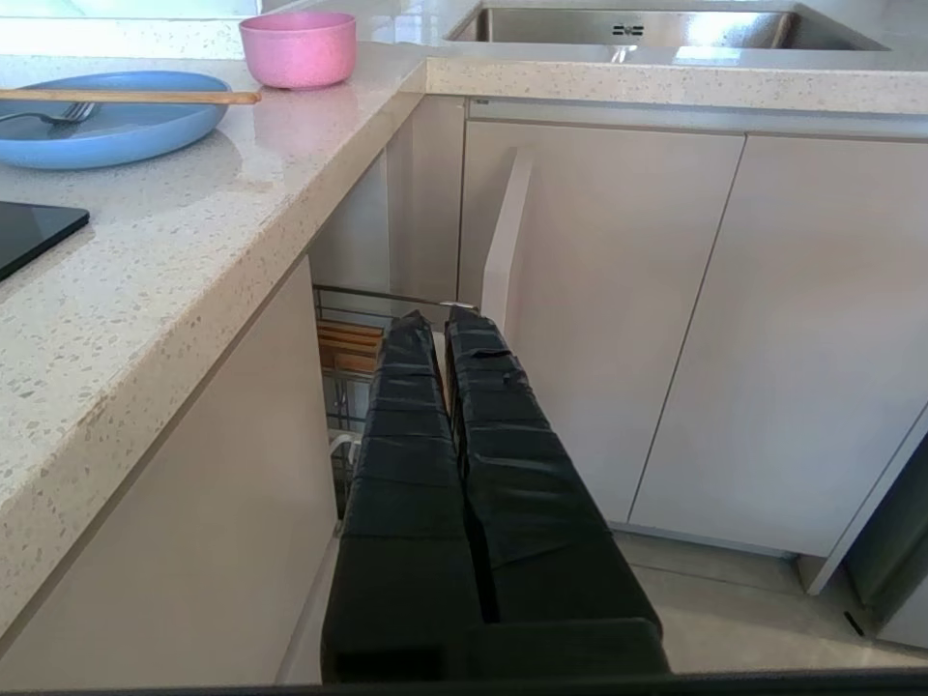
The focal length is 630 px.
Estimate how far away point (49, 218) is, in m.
0.355
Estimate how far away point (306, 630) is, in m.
0.628
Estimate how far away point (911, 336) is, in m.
0.770
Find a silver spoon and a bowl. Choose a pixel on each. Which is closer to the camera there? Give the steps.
Silver spoon: pixel (78, 112), depth ≈ 51.0 cm
Bowl: pixel (297, 42), depth ≈ 57.4 cm
Compare the depths: 51.0 < 57.4
Answer: silver spoon
